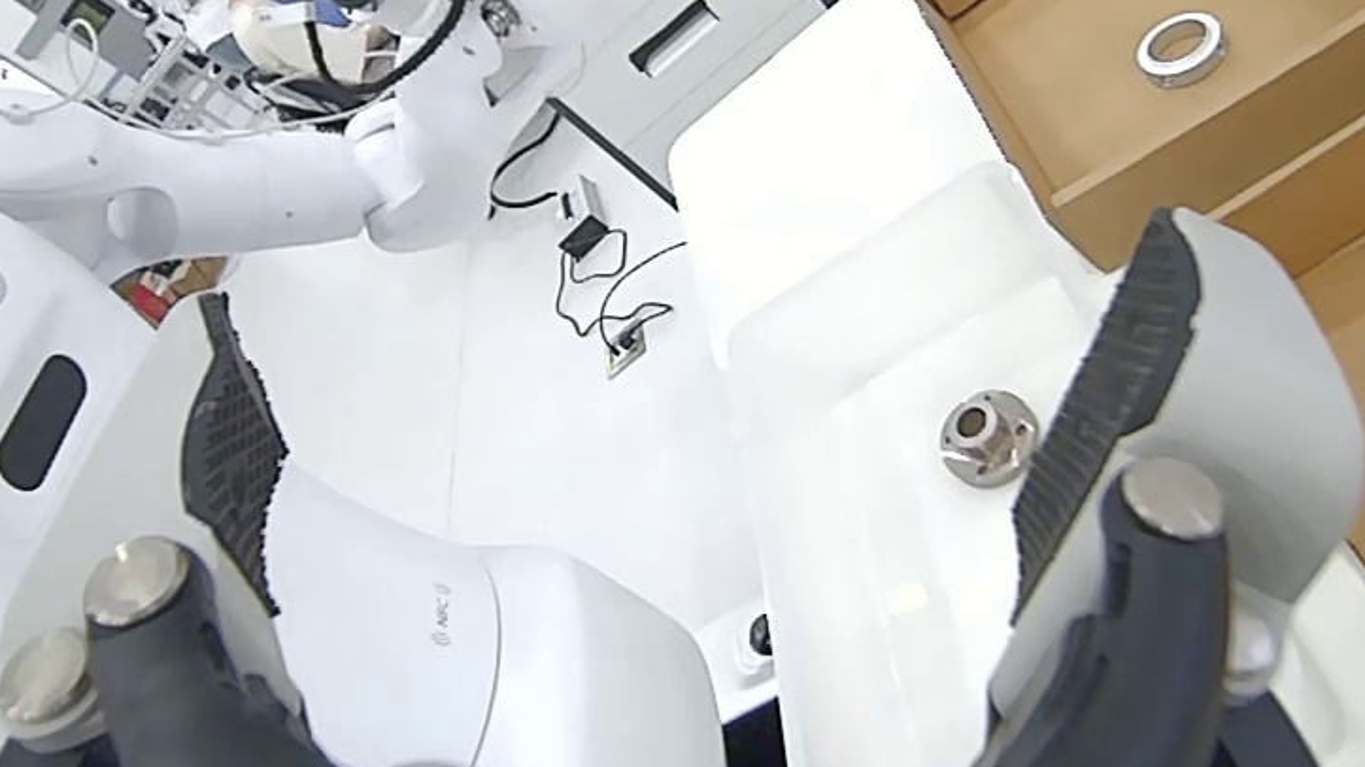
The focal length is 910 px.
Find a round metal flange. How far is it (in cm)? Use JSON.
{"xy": [1173, 70], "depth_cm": 54.8}
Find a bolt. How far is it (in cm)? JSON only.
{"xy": [140, 575], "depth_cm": 7.8}
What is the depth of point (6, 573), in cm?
32.6
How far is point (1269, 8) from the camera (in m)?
0.538
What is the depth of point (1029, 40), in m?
0.670
